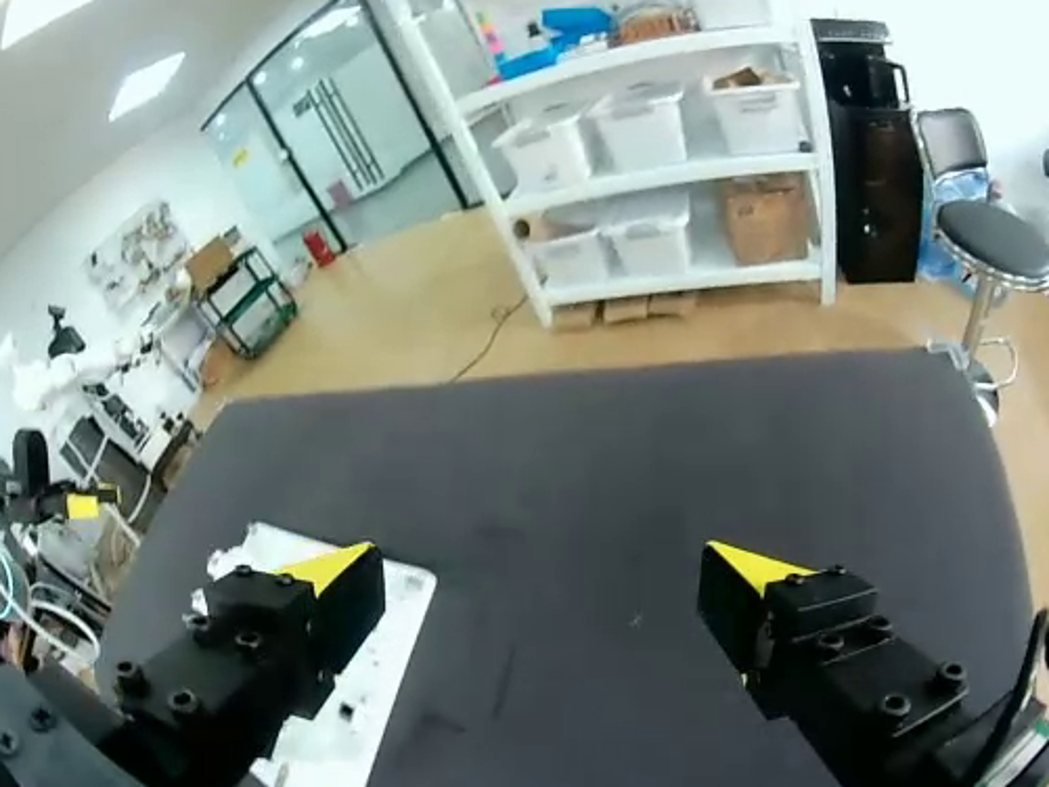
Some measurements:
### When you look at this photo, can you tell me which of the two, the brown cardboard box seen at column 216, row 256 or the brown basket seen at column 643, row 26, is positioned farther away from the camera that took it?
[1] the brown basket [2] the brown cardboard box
2

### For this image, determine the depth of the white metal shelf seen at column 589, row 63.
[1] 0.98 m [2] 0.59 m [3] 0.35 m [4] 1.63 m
1

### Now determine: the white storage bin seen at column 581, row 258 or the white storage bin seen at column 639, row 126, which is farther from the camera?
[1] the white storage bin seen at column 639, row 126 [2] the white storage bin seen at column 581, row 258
2

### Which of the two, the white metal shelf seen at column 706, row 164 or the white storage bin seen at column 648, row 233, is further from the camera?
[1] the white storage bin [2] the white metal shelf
1

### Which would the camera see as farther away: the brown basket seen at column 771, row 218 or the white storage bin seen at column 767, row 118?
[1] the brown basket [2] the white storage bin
1

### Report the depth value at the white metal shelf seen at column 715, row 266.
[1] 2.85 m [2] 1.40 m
2

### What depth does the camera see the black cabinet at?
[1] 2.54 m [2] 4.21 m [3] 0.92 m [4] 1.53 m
3

